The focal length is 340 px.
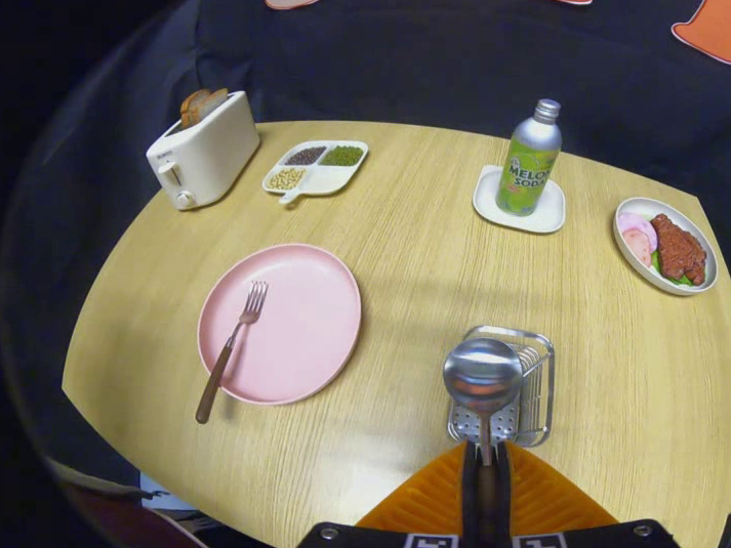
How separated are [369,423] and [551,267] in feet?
0.982

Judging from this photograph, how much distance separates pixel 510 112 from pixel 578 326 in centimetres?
51.9

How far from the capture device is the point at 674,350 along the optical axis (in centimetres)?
26.6

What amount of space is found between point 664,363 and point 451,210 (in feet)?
1.203

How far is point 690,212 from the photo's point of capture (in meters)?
0.392

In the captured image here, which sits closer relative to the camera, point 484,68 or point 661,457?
point 661,457

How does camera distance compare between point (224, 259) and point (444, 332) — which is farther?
point (224, 259)

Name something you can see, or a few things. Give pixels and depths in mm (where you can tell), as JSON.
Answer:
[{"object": "wire cutlery holder", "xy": [530, 387]}, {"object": "pink plate", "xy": [306, 323], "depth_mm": 368}, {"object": "spoon", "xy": [485, 383]}, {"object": "fork", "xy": [211, 388], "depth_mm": 296}]

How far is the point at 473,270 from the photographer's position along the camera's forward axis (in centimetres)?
38.4

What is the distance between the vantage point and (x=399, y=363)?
1.078 feet

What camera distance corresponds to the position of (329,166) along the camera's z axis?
1.706 ft

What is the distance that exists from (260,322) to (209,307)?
0.071 metres

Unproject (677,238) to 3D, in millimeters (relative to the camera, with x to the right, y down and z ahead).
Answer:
(431, -78, 325)

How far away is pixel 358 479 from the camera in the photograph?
26.3 cm

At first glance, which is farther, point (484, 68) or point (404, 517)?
point (484, 68)

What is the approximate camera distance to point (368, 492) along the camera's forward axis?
0.255m

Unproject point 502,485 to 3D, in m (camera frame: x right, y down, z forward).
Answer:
(0.038, 0.079, 0.082)

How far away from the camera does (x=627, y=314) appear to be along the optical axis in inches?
12.20
